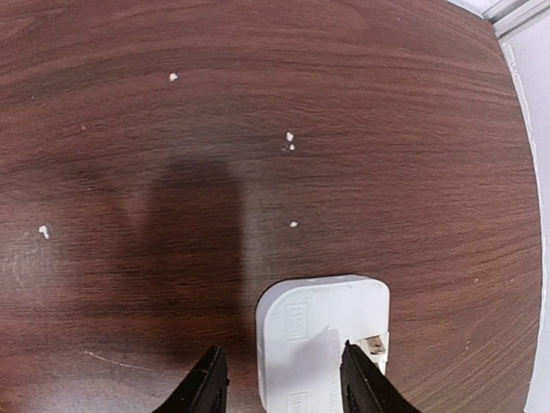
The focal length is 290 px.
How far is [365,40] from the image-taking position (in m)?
0.142

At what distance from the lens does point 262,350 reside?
0.099 m

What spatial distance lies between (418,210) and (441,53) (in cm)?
11.5

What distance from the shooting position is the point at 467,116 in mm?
159

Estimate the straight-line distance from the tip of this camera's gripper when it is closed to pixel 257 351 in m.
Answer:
0.024

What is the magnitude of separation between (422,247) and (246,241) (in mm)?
91

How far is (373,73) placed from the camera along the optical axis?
0.462 ft

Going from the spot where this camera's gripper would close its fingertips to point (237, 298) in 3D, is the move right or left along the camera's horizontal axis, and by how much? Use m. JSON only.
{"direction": "left", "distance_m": 0.018}

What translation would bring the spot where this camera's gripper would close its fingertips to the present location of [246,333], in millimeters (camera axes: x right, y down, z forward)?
(-15, -2, 19)

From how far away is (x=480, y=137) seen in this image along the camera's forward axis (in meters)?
0.161

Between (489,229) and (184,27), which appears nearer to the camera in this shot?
(184,27)

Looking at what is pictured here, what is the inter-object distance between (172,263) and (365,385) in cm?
8.1

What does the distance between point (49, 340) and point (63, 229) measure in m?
0.050

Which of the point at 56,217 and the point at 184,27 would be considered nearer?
the point at 56,217

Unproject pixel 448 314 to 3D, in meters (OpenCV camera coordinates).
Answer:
(0.097, 0.063, 0.140)

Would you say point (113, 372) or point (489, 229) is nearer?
point (113, 372)

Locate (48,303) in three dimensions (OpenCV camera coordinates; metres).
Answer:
(-0.096, 0.041, 0.090)

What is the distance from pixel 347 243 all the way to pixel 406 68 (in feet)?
0.359

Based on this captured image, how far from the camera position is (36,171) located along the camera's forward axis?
3.69 inches

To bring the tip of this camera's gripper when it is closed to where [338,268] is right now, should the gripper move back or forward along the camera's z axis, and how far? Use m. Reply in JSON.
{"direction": "forward", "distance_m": 0.032}

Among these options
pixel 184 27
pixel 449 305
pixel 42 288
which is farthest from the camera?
pixel 449 305

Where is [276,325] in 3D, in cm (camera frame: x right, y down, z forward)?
(-0.1, 4.3, 9.9)

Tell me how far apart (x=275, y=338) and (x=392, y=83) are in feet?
0.456

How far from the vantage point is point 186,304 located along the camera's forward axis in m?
0.107

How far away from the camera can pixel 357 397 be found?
0.073 m

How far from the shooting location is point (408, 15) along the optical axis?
15.6 centimetres

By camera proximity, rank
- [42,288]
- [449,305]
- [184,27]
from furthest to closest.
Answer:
[449,305] > [184,27] > [42,288]
